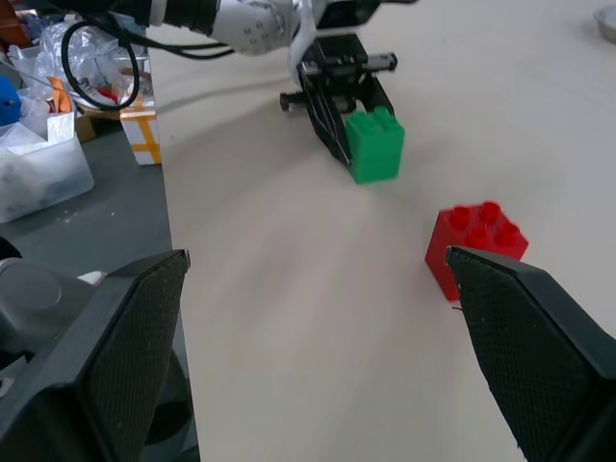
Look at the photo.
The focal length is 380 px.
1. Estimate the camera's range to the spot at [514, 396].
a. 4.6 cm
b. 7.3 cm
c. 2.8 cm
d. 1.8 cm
b
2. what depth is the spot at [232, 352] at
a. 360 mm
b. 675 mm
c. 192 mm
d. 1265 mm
c
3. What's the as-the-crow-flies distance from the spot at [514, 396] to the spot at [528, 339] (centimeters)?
1.3 cm
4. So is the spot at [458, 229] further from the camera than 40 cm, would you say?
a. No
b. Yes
a
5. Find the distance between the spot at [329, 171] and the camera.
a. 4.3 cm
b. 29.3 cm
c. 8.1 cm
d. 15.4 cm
b
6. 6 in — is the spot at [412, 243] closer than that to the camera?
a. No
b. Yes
a
